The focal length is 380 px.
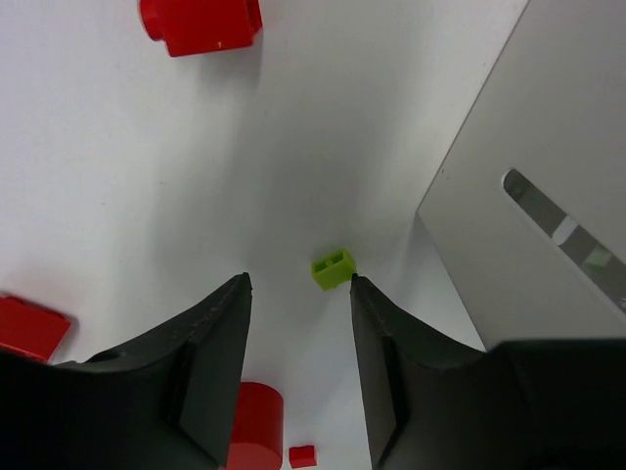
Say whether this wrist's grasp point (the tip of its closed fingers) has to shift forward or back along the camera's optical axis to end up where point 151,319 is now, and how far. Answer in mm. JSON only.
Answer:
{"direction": "forward", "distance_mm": 20}

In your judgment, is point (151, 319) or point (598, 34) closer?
point (598, 34)

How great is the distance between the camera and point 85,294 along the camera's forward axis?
0.524ft

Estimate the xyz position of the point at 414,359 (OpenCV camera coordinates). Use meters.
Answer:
(0.016, 0.021, 0.064)

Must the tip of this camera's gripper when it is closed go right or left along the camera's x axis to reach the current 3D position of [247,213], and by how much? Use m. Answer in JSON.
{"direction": "left", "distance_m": 0.019}

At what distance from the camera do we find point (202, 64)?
0.11 metres

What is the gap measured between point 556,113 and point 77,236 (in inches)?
6.26

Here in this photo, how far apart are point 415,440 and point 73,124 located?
131 mm

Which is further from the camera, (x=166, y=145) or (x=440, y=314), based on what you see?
(x=440, y=314)

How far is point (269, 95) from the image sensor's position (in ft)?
0.39

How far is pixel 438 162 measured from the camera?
13.4 centimetres

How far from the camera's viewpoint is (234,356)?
120 millimetres

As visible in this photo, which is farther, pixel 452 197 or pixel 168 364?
pixel 452 197

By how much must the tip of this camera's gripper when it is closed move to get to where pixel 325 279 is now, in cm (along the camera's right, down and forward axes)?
(1.0, -0.1, 0.4)

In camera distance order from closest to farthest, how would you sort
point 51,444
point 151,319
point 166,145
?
point 51,444 < point 166,145 < point 151,319

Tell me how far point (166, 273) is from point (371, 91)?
4.14 inches

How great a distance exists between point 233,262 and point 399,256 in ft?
0.22

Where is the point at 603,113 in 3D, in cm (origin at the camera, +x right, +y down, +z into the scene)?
(5.7, -2.4, 7.5)

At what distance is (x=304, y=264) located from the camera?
0.16 metres

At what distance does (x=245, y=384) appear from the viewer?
0.20 meters

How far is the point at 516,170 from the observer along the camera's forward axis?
0.318 feet

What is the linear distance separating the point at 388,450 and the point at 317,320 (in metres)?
0.10

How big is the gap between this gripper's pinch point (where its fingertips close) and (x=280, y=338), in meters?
0.04

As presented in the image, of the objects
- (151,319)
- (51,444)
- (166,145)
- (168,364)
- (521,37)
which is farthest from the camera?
(151,319)

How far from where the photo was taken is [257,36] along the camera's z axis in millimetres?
110

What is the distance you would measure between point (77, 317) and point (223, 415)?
0.10m

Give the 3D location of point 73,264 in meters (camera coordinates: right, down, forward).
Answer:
(-0.097, 0.012, 0.151)
